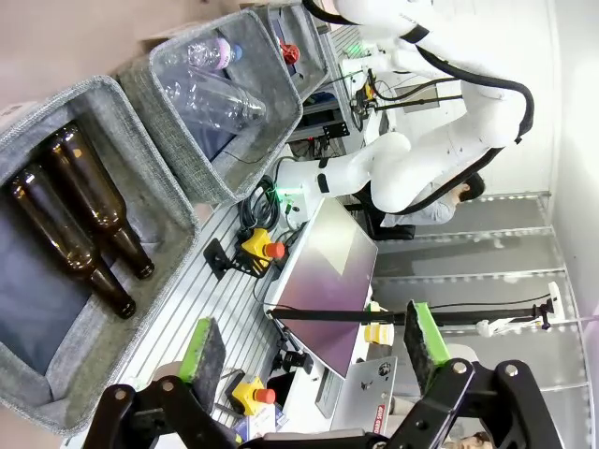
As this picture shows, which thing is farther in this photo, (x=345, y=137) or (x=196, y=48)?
(x=345, y=137)

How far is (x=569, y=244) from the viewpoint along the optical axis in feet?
8.560

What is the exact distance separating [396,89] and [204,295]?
2.496 metres

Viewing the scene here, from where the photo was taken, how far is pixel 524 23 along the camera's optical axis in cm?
205.7

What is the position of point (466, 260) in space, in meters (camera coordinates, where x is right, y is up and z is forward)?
(1.733, -0.323, 3.239)

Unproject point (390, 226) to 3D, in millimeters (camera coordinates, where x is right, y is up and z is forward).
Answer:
(793, 23, 2898)

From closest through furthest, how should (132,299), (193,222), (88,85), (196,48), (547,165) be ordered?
(88,85), (132,299), (193,222), (196,48), (547,165)

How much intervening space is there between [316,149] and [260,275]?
1.943 metres

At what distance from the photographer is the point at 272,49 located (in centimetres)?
53.7

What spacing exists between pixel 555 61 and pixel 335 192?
2.858 m

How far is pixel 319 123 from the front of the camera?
83.66 inches

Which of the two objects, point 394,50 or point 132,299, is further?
point 394,50

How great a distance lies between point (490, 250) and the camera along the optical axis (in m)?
3.170

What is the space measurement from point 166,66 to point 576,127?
10.591ft

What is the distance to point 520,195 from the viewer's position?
10.788 feet

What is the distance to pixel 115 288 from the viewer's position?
0.321 meters

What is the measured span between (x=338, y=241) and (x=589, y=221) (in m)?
2.566

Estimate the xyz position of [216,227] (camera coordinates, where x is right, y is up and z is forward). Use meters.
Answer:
(-0.189, 0.004, 0.756)

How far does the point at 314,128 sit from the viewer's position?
2.105 m

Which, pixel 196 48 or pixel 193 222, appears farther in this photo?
pixel 196 48

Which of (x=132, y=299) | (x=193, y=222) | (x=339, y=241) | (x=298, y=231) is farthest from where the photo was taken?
(x=339, y=241)

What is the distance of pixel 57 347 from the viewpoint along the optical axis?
272mm

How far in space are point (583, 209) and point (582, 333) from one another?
109.8 cm
